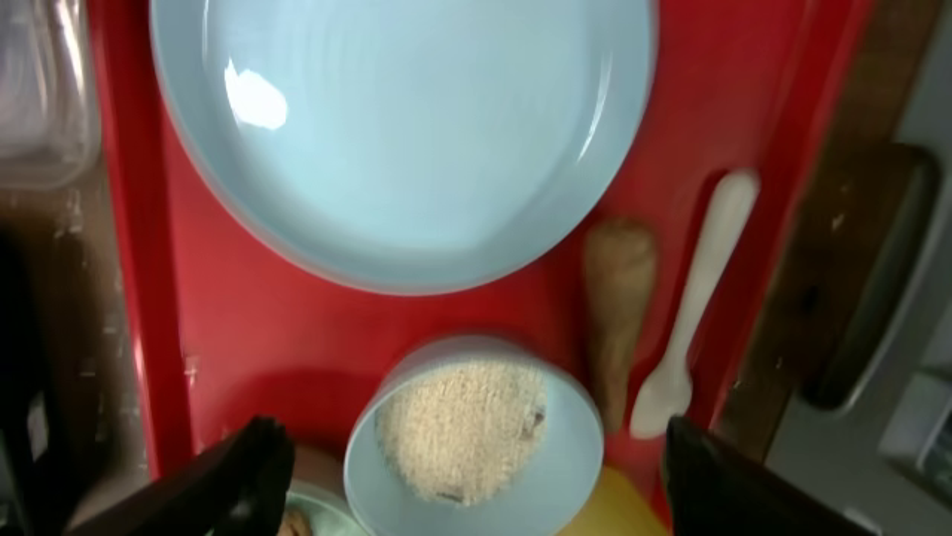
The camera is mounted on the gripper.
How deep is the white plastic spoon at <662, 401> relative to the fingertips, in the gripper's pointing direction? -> That'd be 13.9 cm.
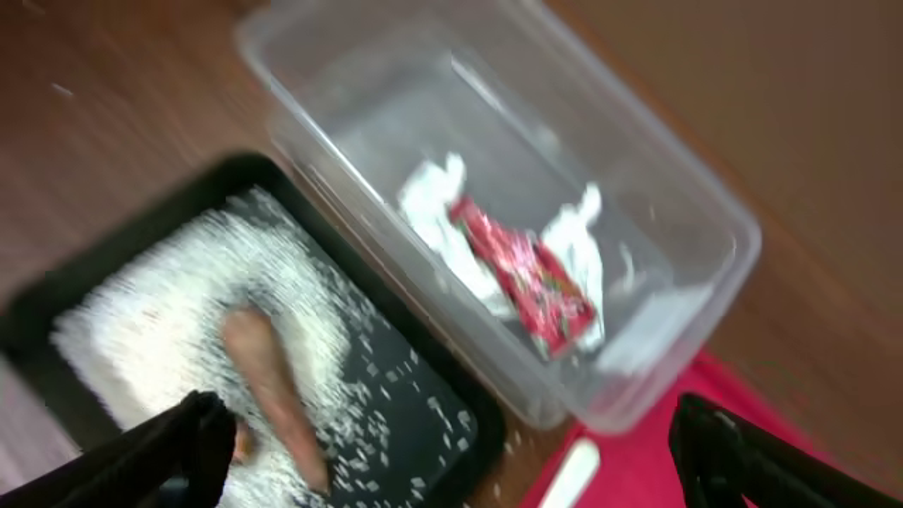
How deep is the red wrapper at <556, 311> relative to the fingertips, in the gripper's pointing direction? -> That'd be 21.2 cm.
